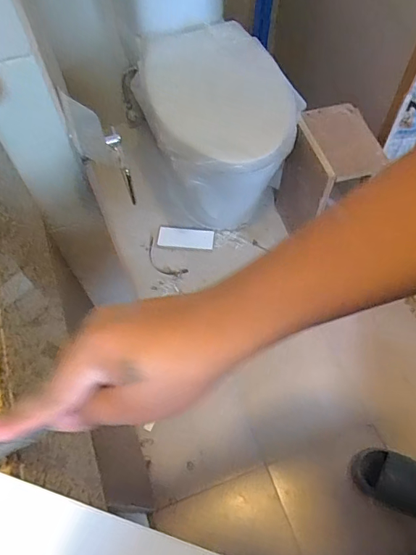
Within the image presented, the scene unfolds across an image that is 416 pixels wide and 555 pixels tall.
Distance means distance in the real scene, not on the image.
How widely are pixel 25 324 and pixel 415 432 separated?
3.715ft

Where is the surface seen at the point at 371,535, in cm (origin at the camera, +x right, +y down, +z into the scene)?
(37.7, 59.5, 98.6)

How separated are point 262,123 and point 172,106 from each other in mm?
244

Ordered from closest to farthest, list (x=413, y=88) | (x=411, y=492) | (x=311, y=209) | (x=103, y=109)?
1. (x=411, y=492)
2. (x=413, y=88)
3. (x=311, y=209)
4. (x=103, y=109)

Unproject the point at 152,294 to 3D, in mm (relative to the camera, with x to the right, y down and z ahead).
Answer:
(-178, 55, 1369)

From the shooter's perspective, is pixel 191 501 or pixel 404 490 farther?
pixel 191 501

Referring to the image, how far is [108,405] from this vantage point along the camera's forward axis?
25.2 centimetres

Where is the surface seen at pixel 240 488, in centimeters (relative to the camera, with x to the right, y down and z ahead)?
(8.3, 53.3, 107.8)

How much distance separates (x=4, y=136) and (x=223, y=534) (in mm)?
989

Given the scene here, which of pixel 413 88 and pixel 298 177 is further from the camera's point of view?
pixel 298 177

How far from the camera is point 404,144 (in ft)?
3.971

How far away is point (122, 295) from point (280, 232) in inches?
25.91

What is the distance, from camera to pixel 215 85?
1322 mm

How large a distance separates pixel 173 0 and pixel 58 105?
1.219 meters

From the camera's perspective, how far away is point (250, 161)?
103.8cm

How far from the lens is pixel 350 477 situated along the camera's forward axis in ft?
3.404

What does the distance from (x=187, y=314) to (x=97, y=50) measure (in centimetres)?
147.7

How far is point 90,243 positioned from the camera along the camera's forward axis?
2.665 feet

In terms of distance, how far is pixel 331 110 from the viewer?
1.137 metres

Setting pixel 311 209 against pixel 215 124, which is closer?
pixel 215 124

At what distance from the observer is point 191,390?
0.243m

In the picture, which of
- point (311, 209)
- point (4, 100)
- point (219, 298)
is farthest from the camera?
point (311, 209)

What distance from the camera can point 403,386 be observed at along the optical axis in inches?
48.26
